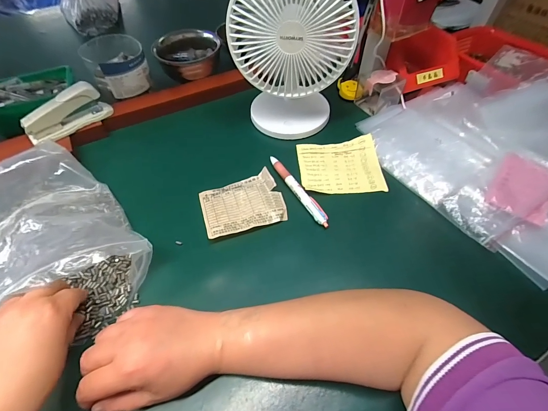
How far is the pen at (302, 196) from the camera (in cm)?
41.0
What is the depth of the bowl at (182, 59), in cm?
56.5
